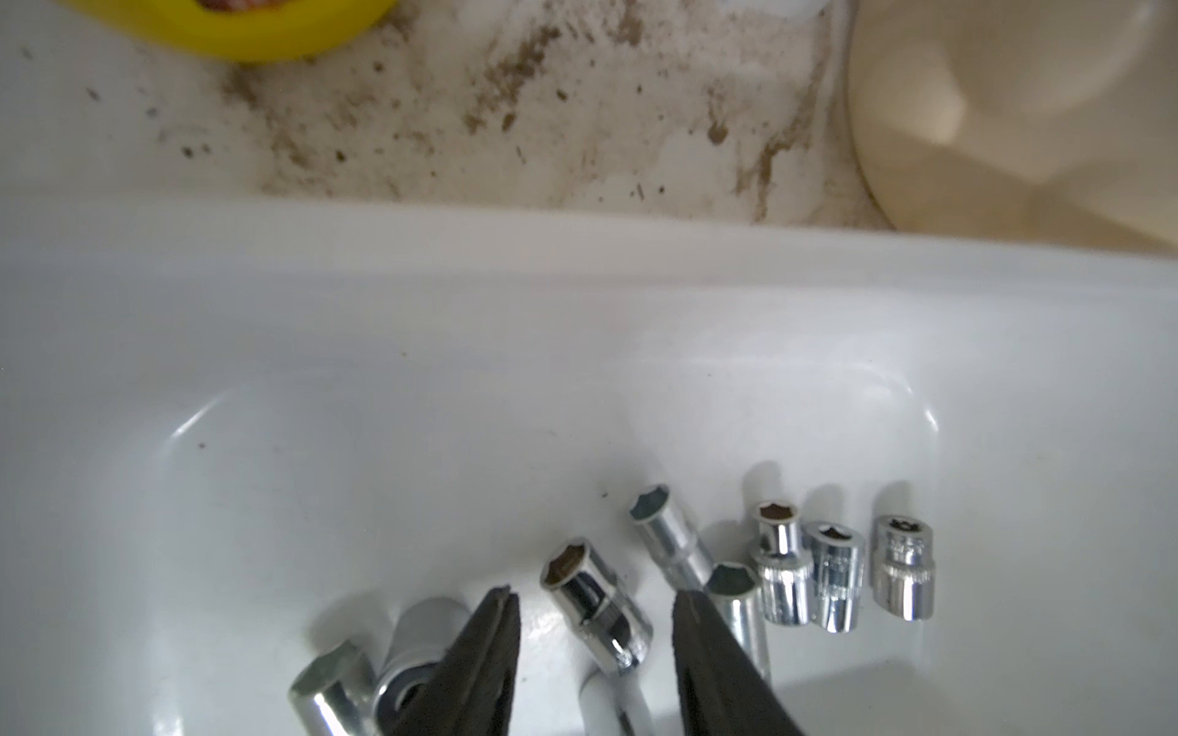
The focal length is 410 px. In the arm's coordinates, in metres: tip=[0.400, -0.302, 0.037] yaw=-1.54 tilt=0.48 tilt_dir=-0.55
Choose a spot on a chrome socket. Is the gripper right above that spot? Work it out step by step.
Chrome socket: at (596, 609)
Where the gripper would land: (586, 589)
Gap right in the picture ≈ 0.002 m
Gap up in the picture ≈ -0.005 m
Picture right, in the arm's axes = (cos(yaw), sin(yaw)) = (cos(-1.54), sin(-1.54)) = (0.031, -1.000)
Picture up, in the arm's axes = (-sin(yaw), cos(yaw)) = (1.000, 0.031)
Move = gap right × picture right + gap up × picture up = 0.002 × (0.031, -1.000) + (-0.005) × (1.000, 0.031) = (-0.005, -0.002) m
Target = tip + move = (0.400, -0.302) + (-0.005, -0.002) = (0.395, -0.304) m
Length of the move = √((-0.005)² + (-0.002)²) = 0.005 m
Lined up (within 0.02 m)? 0.005 < 0.02, so yes
